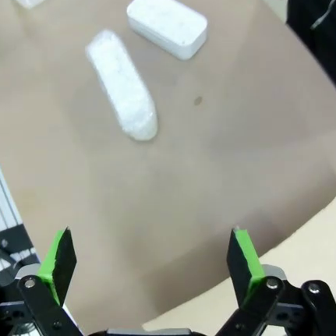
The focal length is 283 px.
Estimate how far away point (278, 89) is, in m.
0.42
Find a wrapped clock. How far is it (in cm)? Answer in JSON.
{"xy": [122, 96], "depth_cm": 37.9}
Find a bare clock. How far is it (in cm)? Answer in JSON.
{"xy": [168, 23], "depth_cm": 42.5}
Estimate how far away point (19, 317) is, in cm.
9.0
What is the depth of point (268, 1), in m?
1.40
